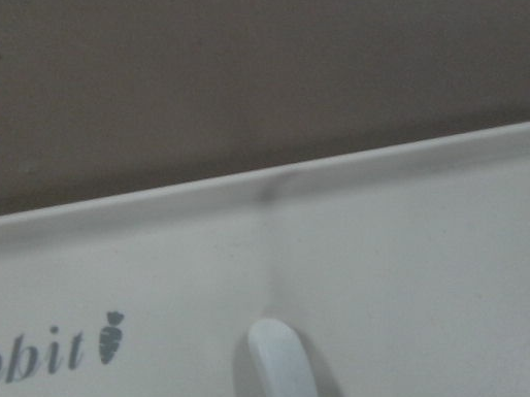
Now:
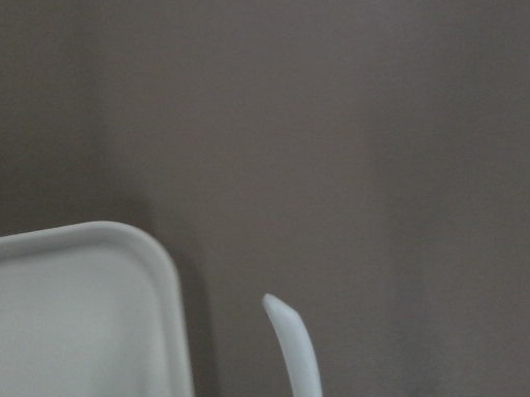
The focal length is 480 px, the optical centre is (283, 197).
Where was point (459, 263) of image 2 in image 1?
out of view
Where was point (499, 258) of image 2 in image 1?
out of view
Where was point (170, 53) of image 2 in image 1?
out of view
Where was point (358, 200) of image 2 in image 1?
out of view
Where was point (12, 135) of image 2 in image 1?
[457, 19]
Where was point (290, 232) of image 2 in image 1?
out of view
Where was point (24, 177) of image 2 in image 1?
[472, 70]
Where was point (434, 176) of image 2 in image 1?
out of view
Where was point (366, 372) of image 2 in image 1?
out of view
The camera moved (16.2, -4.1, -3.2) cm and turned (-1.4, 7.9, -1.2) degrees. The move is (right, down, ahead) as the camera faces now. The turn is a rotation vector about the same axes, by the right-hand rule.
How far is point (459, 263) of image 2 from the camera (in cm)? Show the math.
In image 1: out of view, so can't triangulate
Depth by eye ≈ 26.5 cm
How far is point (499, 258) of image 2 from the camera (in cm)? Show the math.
In image 1: out of view, so can't triangulate
Depth by eye ≈ 27.1 cm
